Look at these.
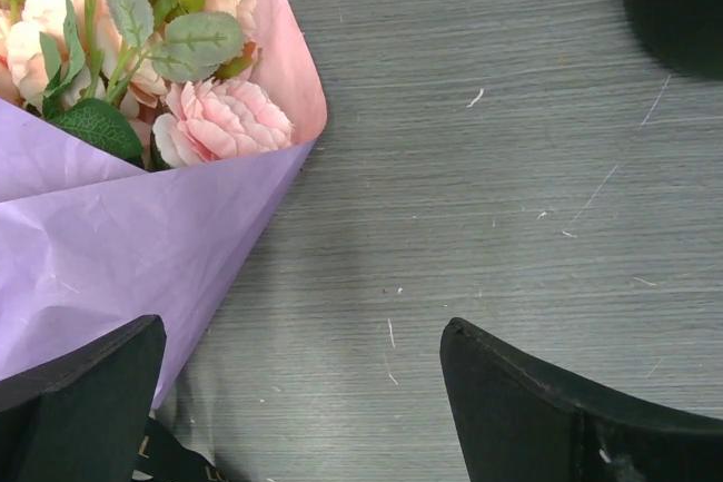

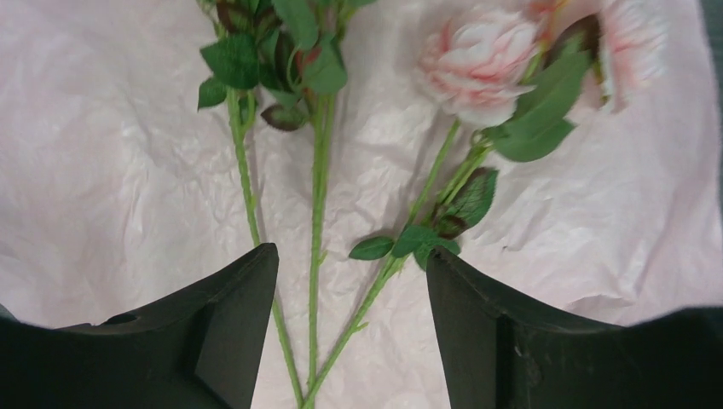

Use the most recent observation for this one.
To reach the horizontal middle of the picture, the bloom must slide left.
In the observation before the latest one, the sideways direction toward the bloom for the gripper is left.
